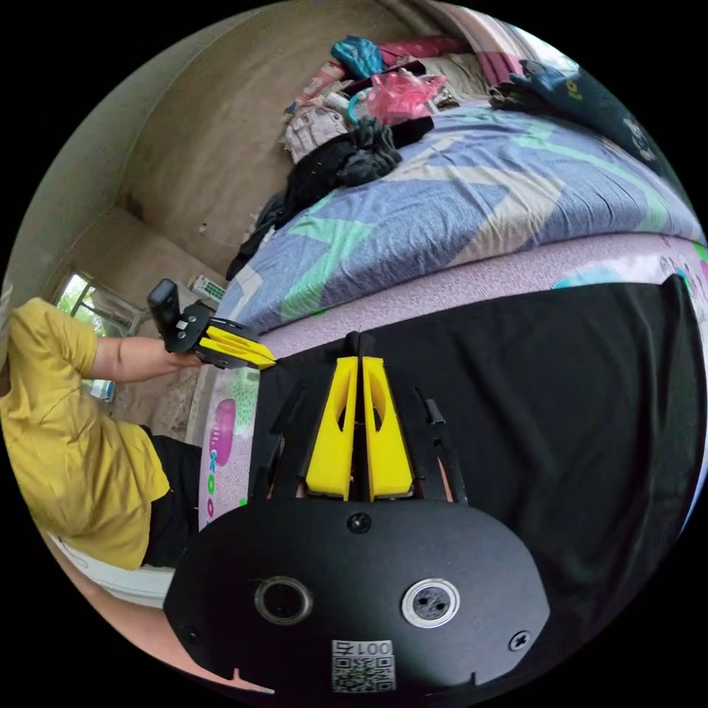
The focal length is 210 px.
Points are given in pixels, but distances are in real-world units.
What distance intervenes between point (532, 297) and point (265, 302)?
0.366 m

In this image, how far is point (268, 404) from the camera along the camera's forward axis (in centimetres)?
28.1

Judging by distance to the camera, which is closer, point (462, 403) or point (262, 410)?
point (462, 403)

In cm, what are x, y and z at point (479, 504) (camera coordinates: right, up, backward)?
(9.5, -11.1, -12.1)

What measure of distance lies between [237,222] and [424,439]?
2.948 m

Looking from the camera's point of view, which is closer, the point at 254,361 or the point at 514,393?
the point at 514,393

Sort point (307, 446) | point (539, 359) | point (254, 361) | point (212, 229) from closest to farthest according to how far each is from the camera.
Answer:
point (307, 446), point (539, 359), point (254, 361), point (212, 229)

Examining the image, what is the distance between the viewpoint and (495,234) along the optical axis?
15.7 centimetres

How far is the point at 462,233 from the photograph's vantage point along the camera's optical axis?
169 mm

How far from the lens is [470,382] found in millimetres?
161

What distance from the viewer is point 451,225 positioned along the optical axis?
0.174 metres

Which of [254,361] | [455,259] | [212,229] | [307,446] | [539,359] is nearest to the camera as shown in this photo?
[307,446]

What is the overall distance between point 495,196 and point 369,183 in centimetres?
25.8

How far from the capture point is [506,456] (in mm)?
125

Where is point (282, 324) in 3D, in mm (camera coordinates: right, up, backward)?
(-129, 63, -339)

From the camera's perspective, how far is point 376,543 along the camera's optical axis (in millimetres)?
39

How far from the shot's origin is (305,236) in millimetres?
345

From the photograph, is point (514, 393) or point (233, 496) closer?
point (514, 393)

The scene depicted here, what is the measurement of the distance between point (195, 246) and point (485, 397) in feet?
10.921

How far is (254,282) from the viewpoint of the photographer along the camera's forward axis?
39.9 cm

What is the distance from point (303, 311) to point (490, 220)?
270mm

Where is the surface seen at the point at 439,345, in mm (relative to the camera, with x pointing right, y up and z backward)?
(78, 14, -188)

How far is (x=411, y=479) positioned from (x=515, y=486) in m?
0.127
